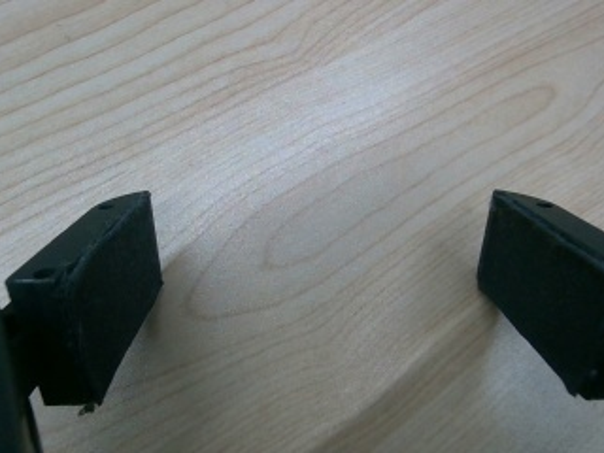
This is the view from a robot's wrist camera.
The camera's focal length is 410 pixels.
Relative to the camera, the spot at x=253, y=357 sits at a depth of 4 inches.
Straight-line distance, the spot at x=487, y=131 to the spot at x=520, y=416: 3 inches.
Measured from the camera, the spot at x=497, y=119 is 5 inches away.
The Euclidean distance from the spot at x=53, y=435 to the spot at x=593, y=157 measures 6 inches.
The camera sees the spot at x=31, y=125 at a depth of 5 inches.
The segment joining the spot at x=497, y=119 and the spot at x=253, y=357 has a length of 4 inches.
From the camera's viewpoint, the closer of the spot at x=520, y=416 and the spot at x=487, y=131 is the spot at x=520, y=416.
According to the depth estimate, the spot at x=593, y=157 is 5 inches from the camera.
